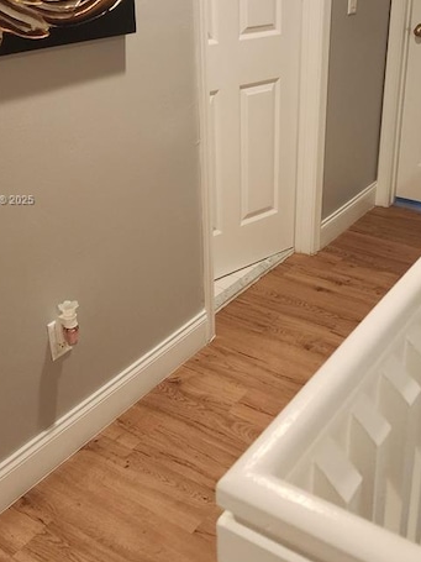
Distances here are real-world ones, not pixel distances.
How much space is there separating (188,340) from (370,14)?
1.75 metres

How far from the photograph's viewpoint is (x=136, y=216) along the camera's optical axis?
204 centimetres

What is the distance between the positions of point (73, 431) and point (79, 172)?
2.47ft

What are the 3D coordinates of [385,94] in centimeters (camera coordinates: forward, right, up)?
(338, 89, 95)

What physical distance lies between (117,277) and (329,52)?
1.40 metres

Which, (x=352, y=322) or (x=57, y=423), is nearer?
(x=57, y=423)

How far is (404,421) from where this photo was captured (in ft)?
2.78

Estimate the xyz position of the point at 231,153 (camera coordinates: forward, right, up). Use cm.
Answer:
(269, 8, 50)

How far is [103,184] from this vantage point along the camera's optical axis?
74.3 inches

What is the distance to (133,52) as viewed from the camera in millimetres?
1829

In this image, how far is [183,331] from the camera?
240 cm

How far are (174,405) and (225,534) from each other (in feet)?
5.39

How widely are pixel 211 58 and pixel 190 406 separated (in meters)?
1.21

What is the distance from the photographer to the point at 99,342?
6.76ft

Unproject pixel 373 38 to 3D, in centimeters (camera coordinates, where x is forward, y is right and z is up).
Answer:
(312, 77, 115)

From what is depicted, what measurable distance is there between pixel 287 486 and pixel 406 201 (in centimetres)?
329

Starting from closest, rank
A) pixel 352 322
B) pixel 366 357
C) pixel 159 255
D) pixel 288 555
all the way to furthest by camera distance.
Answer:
pixel 288 555
pixel 366 357
pixel 159 255
pixel 352 322

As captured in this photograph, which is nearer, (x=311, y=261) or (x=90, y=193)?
(x=90, y=193)

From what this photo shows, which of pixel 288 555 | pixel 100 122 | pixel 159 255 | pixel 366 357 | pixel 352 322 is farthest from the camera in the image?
pixel 352 322

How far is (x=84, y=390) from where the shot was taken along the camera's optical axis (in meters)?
2.07

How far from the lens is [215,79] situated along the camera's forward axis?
2.49 meters

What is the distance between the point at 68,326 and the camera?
6.16 ft
